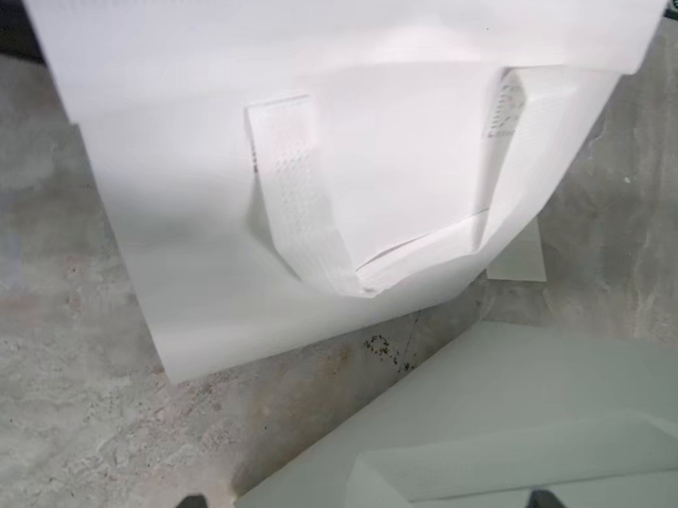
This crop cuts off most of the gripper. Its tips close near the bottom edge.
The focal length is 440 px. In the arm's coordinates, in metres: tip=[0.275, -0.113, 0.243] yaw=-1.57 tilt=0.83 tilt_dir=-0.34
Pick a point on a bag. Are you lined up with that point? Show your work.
Bag: pixel (333, 85)
Where the gripper would land if lowered straight down: (253, 435)
Gap right in the picture ≈ -0.003 m
Gap up in the picture ≈ 0.120 m
Picture right, in the arm's axes = (cos(yaw), sin(yaw)) = (cos(-1.57), sin(-1.57)) = (0.001, -1.000)
Picture up, in the arm's axes = (-sin(yaw), cos(yaw)) = (1.000, 0.001)
Move = gap right × picture right + gap up × picture up = -0.003 × (0.001, -1.000) + 0.120 × (1.000, 0.001) = (0.120, 0.003) m
New position = tip + move = (0.275, -0.113) + (0.120, 0.003) = (0.395, -0.110) m
Length of the move = √(0.120² + 0.003²) = 0.120 m
Lined up (within 0.02 m)? 0.120 ≥ 0.02, so no
